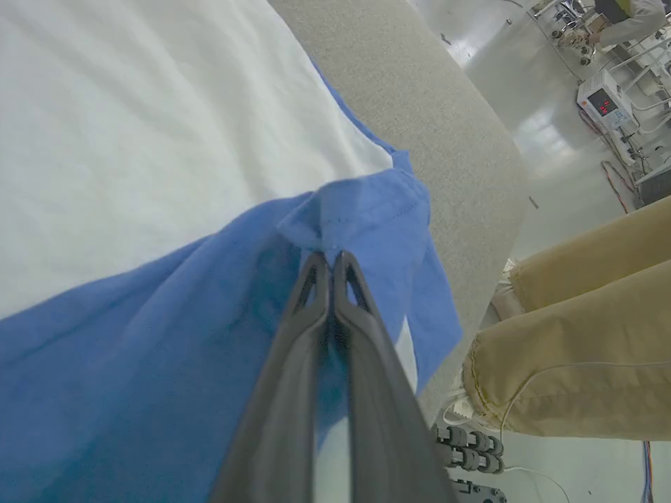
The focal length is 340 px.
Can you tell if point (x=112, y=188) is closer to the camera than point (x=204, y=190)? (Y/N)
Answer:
Y
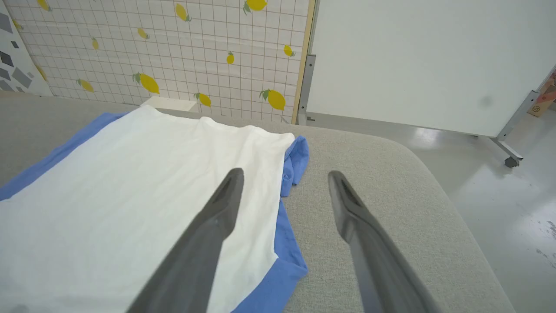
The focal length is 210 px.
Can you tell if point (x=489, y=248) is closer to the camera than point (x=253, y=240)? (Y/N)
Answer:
N
